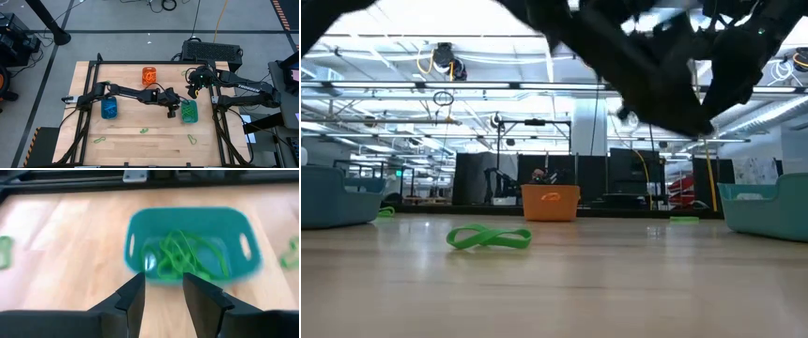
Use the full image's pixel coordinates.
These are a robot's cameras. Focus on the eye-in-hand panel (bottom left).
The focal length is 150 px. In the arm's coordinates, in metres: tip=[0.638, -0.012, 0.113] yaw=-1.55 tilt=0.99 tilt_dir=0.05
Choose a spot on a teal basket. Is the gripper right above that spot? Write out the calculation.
Teal basket: at (191, 244)
Where the gripper would land: (162, 319)
Gap right in the image ~ 0.050 m
Gap up in the image ~ 0.107 m
Image right, in the arm's axes = (cos(yaw), sin(yaw)) = (cos(-1.55), sin(-1.55)) = (0.021, -1.000)
Image up, in the arm's axes = (-sin(yaw), cos(yaw)) = (1.000, 0.021)
Move = gap right * image right + gap up * image up = 0.050 * (0.021, -1.000) + 0.107 * (1.000, 0.021) = (0.108, -0.048) m
Goal = tip + move = (0.638, -0.012) + (0.108, -0.048) = (0.746, -0.060) m
Length of the move = sqrt(0.108**2 + (-0.048)**2) = 0.118 m
Lined up (within 0.02 m)? 0.118 >= 0.02, so no
